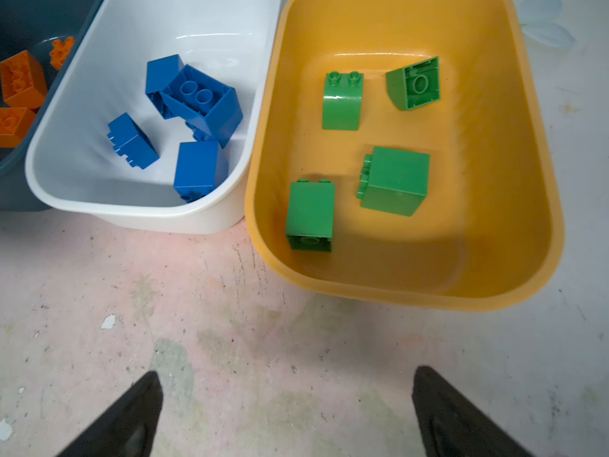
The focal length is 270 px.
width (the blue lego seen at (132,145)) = 28 millimetres
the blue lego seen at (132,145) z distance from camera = 231 millimetres
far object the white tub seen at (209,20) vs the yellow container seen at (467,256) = the white tub
